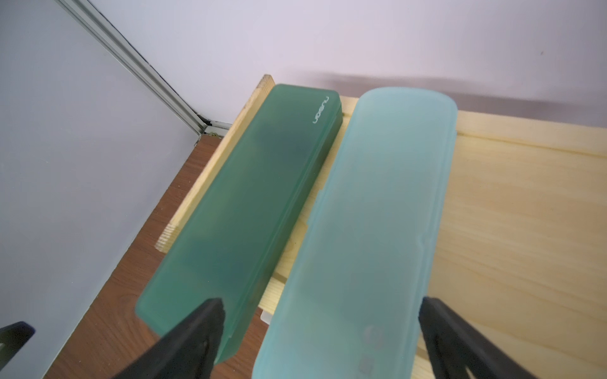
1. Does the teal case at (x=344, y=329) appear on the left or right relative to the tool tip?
right
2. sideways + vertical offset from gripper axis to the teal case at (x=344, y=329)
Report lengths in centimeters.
1.7 centimeters to the right; 2.4 centimeters down
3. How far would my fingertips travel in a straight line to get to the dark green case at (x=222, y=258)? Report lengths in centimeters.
roughly 7.5 centimeters
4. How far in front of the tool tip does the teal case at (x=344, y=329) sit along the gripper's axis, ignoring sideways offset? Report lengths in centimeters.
roughly 0.8 centimeters
